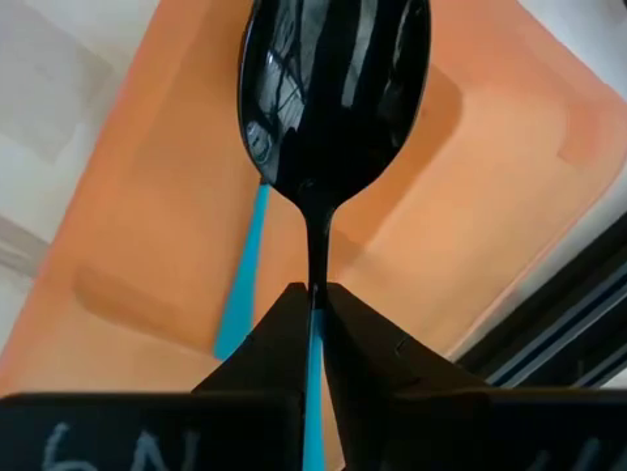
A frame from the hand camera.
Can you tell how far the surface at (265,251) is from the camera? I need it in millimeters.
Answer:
192mm
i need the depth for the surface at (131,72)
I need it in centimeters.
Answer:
14.5cm
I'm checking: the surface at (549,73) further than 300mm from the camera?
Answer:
No
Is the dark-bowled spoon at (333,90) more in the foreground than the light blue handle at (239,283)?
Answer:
Yes
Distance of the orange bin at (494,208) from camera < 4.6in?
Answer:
No
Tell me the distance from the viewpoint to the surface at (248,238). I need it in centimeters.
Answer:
18.7cm
